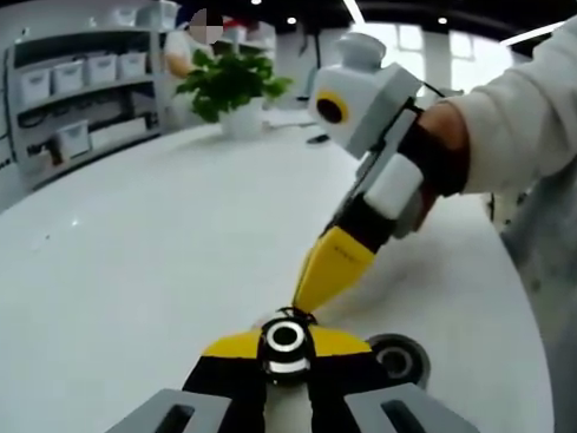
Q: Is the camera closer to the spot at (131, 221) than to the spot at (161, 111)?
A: Yes
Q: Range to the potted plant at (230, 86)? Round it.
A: Around 65 centimeters
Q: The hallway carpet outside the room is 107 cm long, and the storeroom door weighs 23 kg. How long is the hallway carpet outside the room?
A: 107 cm
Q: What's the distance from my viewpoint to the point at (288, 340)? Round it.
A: Around 10 centimeters
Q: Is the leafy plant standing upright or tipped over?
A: The leafy plant is standing upright in its pot.
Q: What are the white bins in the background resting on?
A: The white bins are resting on grey shelves.
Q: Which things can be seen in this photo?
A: A white table, yellow-tipped grippers, round dark ring-shaped parts, a leafy plant in a white pot, shelves with white bins, and people.
